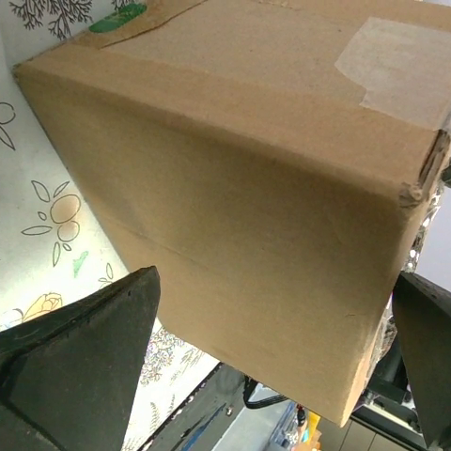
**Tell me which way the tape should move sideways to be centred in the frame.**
left

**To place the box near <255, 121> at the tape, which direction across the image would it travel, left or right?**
right

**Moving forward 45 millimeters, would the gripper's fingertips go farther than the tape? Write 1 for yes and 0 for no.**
1

